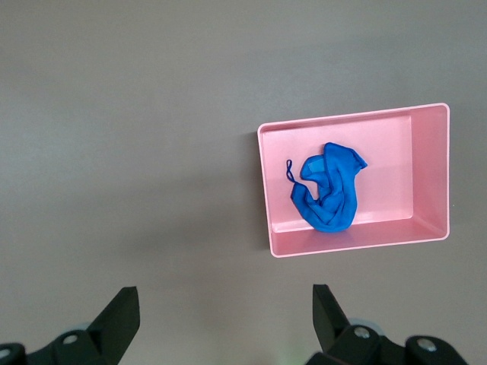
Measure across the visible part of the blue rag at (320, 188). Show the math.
Real span ≈ 17.1 cm
Opposite edges: (312, 226), (331, 143)
Apparent span = √((331 − 312)² + (226 − 143)²) = 85 px
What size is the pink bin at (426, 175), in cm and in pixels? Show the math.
Real span ≈ 33.5 cm
Opposite edges: (264, 191), (448, 170)
Apparent span = √((448 − 264)² + (191 − 170)²) = 185 px
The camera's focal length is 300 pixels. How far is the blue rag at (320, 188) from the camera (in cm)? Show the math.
Depth = focal length × real span / apparent span = 300 × 17.1 / 85 = 60.4 cm
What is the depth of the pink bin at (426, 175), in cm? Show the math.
Depth = focal length × real span / apparent span = 300 × 33.5 / 185 = 54.3 cm
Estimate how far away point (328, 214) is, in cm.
58.5
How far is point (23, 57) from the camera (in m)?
0.58
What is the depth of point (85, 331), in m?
0.11
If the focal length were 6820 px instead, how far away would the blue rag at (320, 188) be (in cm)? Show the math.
Depth = focal length × real span / apparent span = 6820 × 17.1 / 85 = 1372.0 cm
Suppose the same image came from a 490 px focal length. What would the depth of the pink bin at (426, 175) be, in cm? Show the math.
Depth = focal length × real span / apparent span = 490 × 33.5 / 185 = 88.7 cm
